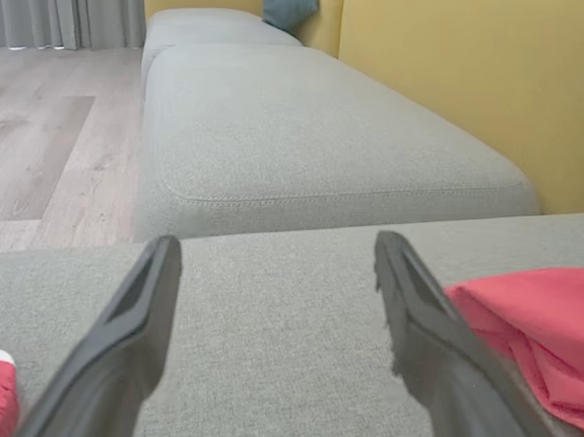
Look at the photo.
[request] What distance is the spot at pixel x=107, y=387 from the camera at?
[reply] 6.9 cm
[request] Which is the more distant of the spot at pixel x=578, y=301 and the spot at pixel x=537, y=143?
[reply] the spot at pixel x=537, y=143
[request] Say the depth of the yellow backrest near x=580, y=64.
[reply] 69.4 cm
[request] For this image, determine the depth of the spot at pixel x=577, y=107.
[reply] 70.3 cm
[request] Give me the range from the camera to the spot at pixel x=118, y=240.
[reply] 113.7 cm
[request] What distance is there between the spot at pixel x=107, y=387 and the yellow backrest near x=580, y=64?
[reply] 79.5 cm
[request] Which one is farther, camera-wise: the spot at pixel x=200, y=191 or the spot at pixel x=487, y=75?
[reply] the spot at pixel x=487, y=75
